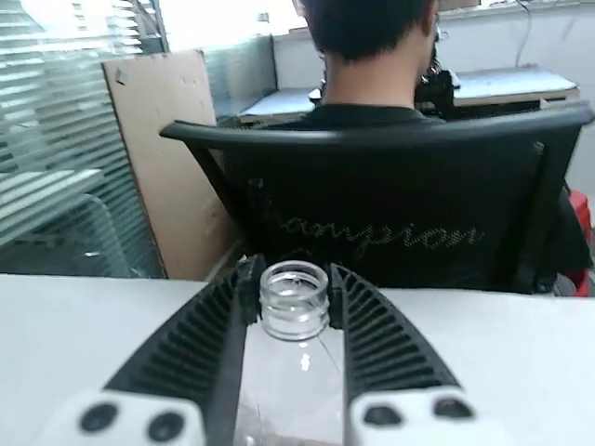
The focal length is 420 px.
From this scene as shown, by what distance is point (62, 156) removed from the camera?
0.95 metres

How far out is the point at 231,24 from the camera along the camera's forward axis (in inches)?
63.85

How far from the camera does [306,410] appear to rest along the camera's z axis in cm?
34.2

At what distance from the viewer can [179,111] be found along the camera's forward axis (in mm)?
1238

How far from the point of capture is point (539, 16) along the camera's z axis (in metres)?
1.74

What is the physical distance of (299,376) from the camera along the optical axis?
0.38 metres

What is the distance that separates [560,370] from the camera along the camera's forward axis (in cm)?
35.1

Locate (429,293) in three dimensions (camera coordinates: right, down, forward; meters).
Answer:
(0.135, 0.078, 0.466)

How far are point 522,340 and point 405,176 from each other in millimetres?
196

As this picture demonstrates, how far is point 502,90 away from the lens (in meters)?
1.47

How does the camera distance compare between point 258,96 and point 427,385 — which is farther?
point 258,96

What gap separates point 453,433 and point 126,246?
1.20 m

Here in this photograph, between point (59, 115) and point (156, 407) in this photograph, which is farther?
point (59, 115)

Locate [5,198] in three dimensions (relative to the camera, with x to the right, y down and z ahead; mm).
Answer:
(-605, -50, 838)

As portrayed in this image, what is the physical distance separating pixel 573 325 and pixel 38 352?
0.54 m

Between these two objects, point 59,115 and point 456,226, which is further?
point 59,115

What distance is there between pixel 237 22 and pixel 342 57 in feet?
4.36
